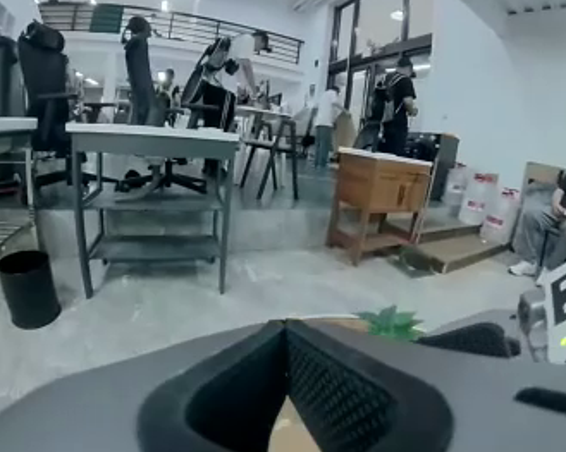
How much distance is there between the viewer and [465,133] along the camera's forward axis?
2956mm

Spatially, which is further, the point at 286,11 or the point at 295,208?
the point at 286,11

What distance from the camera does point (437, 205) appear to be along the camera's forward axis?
106.15 inches

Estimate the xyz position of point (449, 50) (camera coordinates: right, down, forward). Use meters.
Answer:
(2.466, -2.467, 2.861)

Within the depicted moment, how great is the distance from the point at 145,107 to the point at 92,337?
3.898 ft

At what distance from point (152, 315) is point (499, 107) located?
400.5 cm

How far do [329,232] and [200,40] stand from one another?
6144mm

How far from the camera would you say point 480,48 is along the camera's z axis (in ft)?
8.068

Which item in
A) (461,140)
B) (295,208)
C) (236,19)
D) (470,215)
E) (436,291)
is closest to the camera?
(436,291)

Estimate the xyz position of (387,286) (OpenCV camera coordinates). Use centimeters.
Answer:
(63.6, 37.8, 153.3)

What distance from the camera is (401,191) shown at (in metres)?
1.664

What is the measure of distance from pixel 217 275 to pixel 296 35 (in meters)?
6.921

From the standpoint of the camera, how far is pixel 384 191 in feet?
5.238

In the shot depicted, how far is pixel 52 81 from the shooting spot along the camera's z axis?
118.2cm

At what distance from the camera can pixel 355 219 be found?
1.833m

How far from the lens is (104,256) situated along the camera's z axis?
1071 millimetres

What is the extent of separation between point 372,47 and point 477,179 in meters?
3.807

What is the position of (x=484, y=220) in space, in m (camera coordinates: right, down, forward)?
(2.013, 0.006, 2.247)

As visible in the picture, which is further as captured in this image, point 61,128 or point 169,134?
point 61,128

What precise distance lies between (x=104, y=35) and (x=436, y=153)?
22.793 feet

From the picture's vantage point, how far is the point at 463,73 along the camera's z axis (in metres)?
2.774

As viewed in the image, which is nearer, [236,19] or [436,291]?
[436,291]

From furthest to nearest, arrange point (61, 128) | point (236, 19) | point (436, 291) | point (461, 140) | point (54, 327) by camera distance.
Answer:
1. point (236, 19)
2. point (461, 140)
3. point (436, 291)
4. point (61, 128)
5. point (54, 327)
